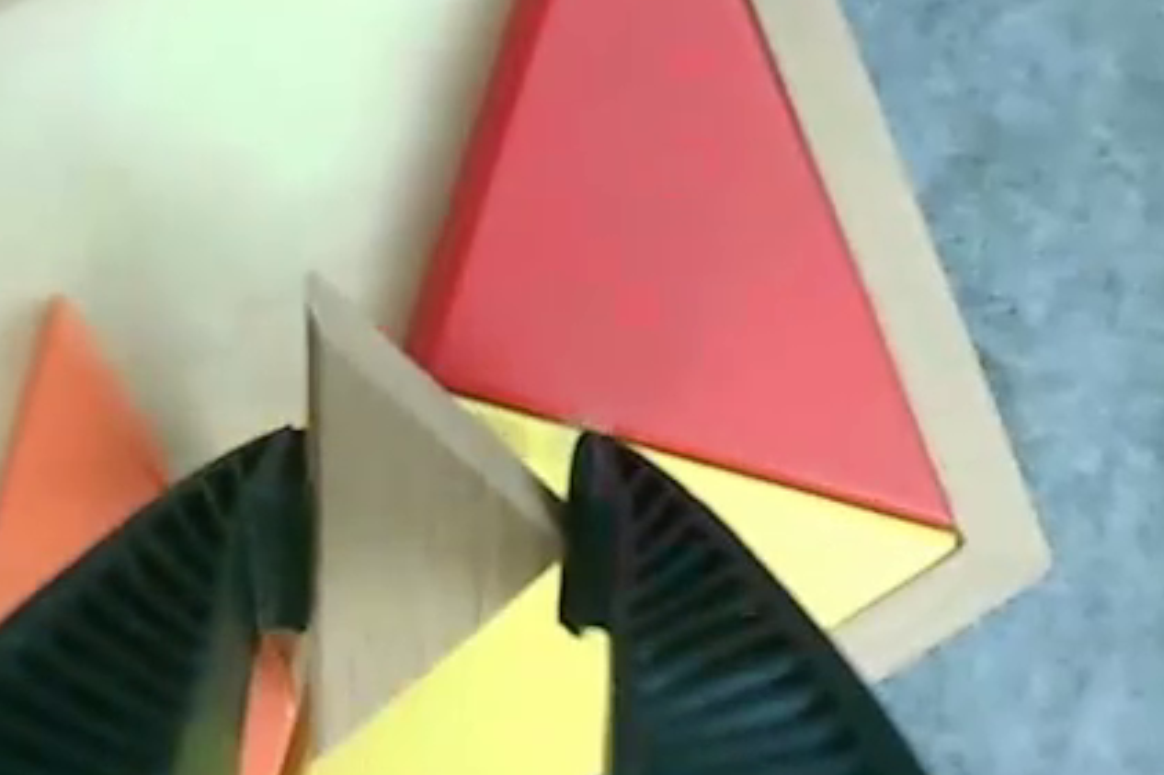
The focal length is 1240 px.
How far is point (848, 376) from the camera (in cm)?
14.0
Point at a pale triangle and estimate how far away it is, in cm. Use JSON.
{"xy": [404, 541], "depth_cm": 11.2}
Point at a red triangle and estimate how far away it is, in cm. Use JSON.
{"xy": [666, 210], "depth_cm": 13.1}
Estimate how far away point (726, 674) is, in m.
0.089
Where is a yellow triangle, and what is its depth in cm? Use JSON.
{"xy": [445, 748], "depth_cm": 13.2}
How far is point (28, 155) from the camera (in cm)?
12.2
